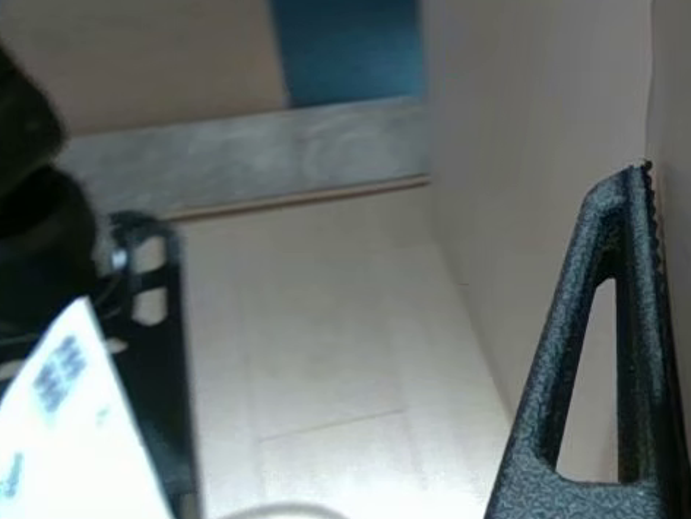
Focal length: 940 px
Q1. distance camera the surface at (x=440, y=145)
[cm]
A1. 132.7 cm

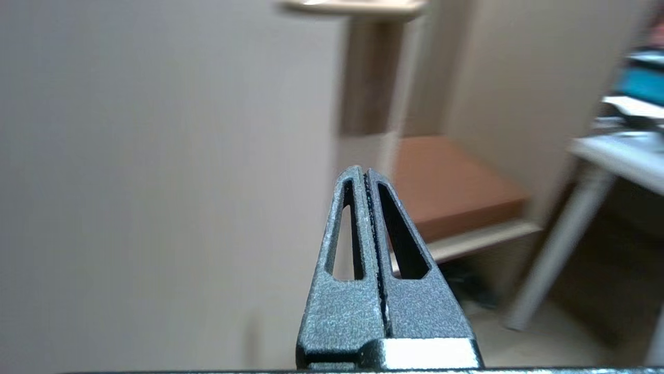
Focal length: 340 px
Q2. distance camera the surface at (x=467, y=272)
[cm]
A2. 125.7 cm

